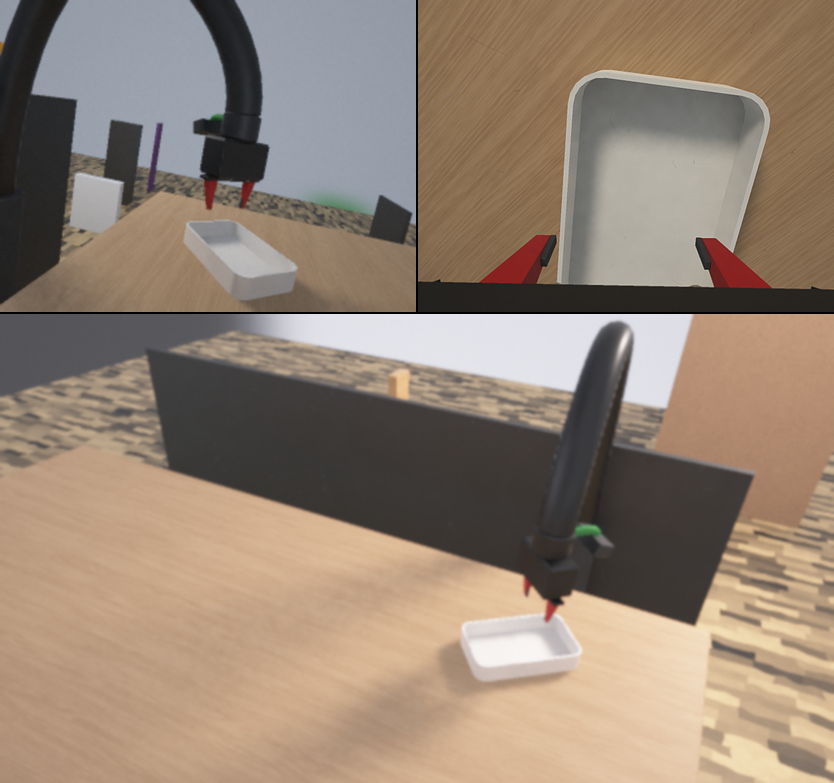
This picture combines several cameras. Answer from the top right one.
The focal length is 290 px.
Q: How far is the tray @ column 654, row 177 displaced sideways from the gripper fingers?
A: Compared with the fingertips, the tray @ column 654, row 177 sits off to the side by 1.9 cm right.
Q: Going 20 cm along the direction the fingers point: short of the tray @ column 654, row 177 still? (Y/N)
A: N
